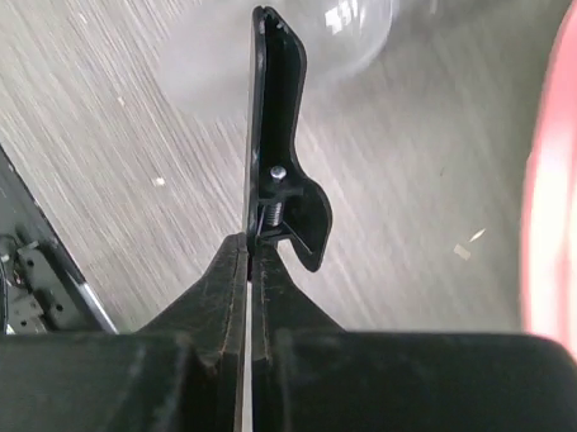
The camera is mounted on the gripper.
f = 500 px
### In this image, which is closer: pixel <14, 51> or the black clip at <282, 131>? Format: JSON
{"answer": "black clip at <282, 131>"}

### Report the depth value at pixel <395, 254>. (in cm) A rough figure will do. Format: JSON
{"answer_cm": 31}

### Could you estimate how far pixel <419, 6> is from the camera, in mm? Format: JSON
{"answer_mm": 259}

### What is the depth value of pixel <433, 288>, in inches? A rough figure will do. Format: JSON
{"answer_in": 13}

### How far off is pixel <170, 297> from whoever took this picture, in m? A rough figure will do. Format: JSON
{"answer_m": 0.36}

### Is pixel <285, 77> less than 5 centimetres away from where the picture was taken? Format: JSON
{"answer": false}

